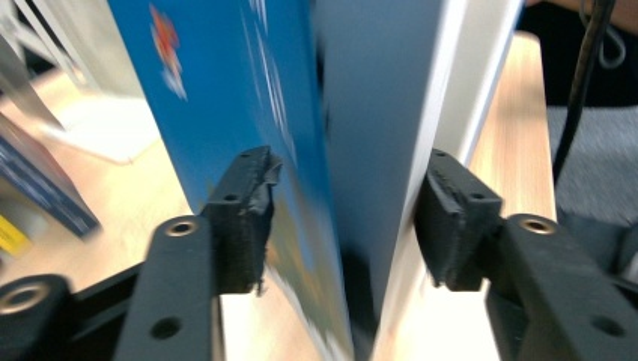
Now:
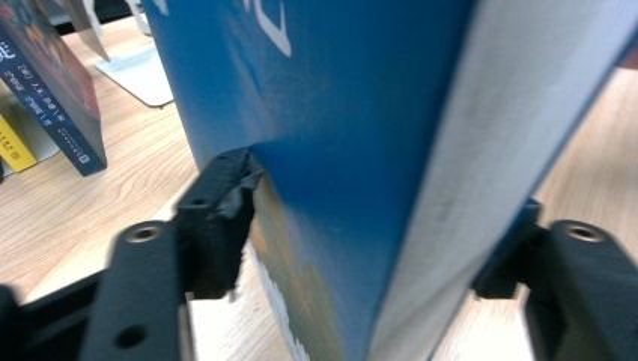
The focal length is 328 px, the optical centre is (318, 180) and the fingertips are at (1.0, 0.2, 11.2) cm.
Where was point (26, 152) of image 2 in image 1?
[17, 233]
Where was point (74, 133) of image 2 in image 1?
[65, 201]
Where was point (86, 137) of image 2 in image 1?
[74, 202]
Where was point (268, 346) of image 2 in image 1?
[286, 342]
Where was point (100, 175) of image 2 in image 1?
[97, 235]
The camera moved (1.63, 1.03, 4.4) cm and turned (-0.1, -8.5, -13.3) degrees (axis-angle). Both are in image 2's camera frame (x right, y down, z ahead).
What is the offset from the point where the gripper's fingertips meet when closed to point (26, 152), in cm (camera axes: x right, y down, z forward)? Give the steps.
In image 1: (17, 233)
Lens distortion: small
Without the rotation = (17, 233) rotated by (0.1, 8.5, 13.3) degrees = (93, 169)
Disparity in x = 93 - 26 = 67 px
Pixels from centre = 93 - 318 = -225 px
Depth = (focal length · move right - pixels from centre · move ahead) / disparity = (328 · 1.63 - (-225) · 4.4) / 67 = (534.64 - (-990)) / 67 = 1524.64 / 67 = 22.8 cm
Right of the camera ≈ -20.6 cm
Down from the camera ≈ -2.0 cm
Offset = (right, down, depth) - fingertips = (-20.6, -2.0, 22.8) - (1.0, 0.2, 11.2) = (-21.6, -2.2, 11.6) cm
Between the fingers? no
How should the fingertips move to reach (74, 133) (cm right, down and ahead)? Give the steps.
In image 1: (65, 201)
Lens distortion: small
Without the rotation = (65, 201) rotated by (0.1, 8.5, 13.3) degrees = (137, 151)
Disparity in x = 137 - 74 = 63 px
Pixels from centre = 137 - 318 = -181 px
Depth = (focal length · move right - pixels from centre · move ahead) / disparity = (328 · 1.63 - (-181) · 4.4) / 63 = (534.64 - (-796.4)) / 63 = 1331.04 / 63 = 21.1 cm
Right of the camera ≈ -15.9 cm
Down from the camera ≈ -3.1 cm
Offset = (right, down, depth) - fingertips = (-15.9, -3.1, 21.1) - (1.0, 0.2, 11.2) = (-16.9, -3.3, 9.9) cm
Between the fingers? no
